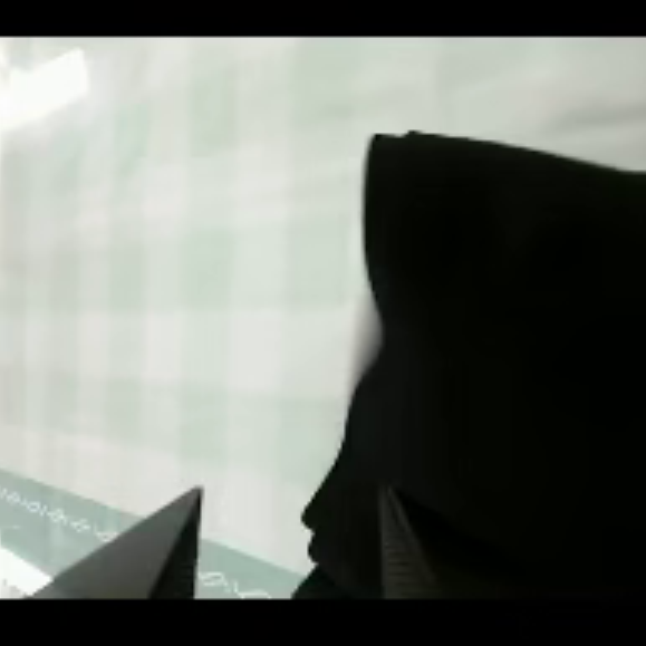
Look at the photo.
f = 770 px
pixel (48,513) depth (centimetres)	51
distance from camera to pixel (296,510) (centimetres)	33
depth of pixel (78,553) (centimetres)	48
